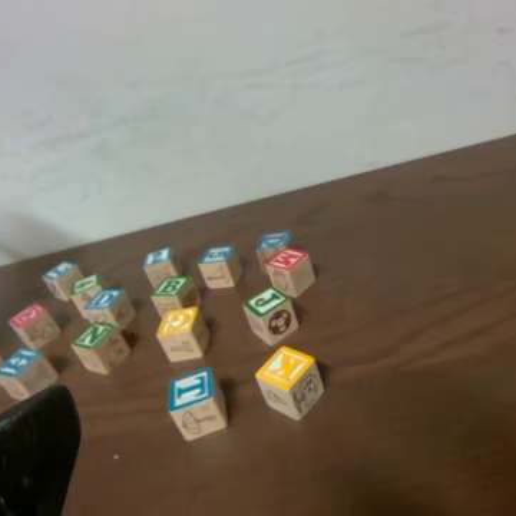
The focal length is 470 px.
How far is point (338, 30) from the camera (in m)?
0.54
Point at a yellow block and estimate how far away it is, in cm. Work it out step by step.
Location: (287, 366)
Opposite edges: (271, 383), (301, 352)
Size in pixels = sqrt((301 - 271)**2 + (383 - 352)**2) = 43 px
Physical size ~ 2.8 cm
Depth = focal length * physical size / size in pixels = 470 * 2.8 / 43 = 30.6 cm
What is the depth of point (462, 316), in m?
0.35
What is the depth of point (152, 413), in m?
0.34
